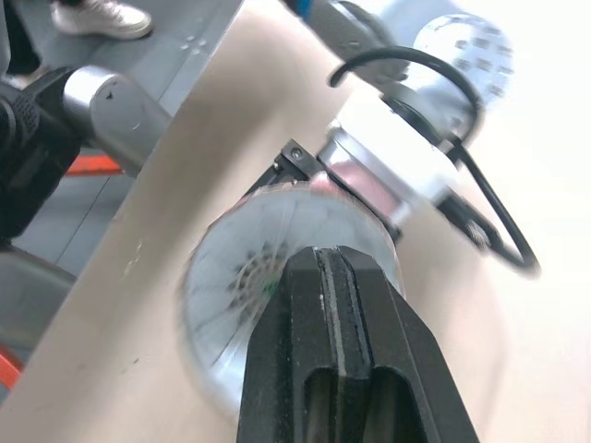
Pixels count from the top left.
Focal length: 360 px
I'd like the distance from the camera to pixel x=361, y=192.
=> Roughly 14.4 centimetres
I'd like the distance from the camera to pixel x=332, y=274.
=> Roughly 7.3 centimetres
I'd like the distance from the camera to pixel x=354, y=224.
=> Roughly 11.9 centimetres
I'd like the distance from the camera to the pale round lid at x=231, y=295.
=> Roughly 12.6 centimetres
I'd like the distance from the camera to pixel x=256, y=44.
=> Roughly 29.1 centimetres
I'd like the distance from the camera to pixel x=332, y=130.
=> Roughly 15.0 centimetres
